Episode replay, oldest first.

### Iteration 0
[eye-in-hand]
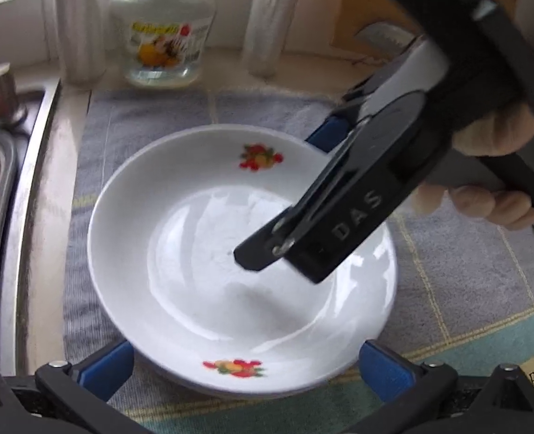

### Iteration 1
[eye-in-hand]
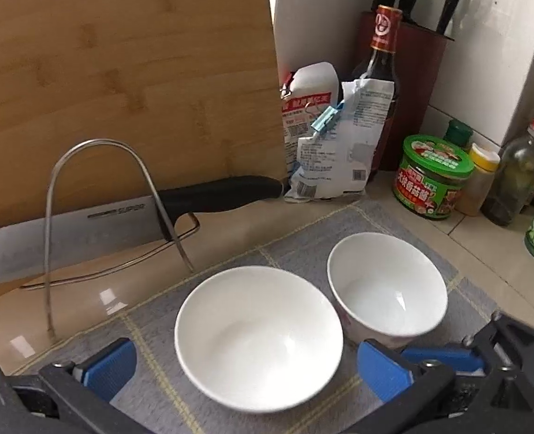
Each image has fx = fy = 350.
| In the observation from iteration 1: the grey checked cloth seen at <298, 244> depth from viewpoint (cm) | 36 |
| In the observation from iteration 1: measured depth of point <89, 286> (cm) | 28 |
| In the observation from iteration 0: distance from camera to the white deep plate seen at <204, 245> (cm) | 22 |
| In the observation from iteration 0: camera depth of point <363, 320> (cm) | 18 |
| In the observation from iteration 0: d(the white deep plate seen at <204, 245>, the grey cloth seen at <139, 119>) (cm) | 16 |
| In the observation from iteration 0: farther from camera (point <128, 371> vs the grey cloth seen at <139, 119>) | grey cloth seen at <139, 119> |
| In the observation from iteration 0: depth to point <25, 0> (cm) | 28 |
